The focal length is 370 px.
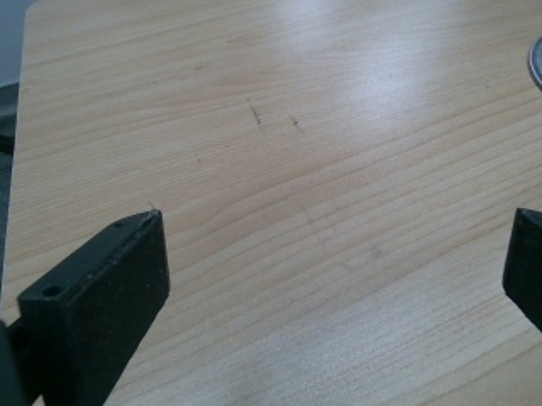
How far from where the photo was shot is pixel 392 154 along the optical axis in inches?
8.10

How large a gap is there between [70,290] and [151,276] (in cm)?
2.6

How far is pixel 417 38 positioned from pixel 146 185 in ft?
0.749

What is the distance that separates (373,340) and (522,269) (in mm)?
74

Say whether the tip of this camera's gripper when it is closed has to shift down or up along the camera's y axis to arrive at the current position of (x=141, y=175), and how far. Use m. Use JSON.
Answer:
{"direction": "up", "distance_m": 0.024}

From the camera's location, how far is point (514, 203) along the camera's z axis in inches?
6.93

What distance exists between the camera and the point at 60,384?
6.5 cm

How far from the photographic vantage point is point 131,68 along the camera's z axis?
29.3cm

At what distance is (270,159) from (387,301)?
0.103 metres

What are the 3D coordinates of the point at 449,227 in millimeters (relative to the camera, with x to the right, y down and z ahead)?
(87, 12, 173)

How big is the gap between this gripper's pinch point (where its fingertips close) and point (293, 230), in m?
0.071

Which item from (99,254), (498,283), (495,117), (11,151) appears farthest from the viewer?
(11,151)

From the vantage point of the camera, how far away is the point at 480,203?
0.179 m

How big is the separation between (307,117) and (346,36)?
103 millimetres

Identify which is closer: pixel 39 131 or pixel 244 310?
pixel 244 310

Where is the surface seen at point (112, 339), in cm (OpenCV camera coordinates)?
(-3.1, 2.7, 7.4)

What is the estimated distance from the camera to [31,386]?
0.062 metres

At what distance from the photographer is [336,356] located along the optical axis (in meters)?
0.144

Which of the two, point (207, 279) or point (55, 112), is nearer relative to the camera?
point (207, 279)

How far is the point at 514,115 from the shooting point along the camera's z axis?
21.4 cm

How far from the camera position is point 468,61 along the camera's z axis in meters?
0.252

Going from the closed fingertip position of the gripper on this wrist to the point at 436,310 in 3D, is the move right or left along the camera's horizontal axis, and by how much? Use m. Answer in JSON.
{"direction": "right", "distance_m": 0.052}

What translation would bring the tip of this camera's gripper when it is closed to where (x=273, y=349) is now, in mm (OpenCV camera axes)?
(-16, 52, 37)

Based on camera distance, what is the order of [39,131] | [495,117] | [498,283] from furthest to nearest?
[39,131], [495,117], [498,283]

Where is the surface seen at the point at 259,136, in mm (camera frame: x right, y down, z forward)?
(-6, -41, 229)

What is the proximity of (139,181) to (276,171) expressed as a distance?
7.9cm

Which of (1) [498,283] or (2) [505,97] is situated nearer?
(1) [498,283]
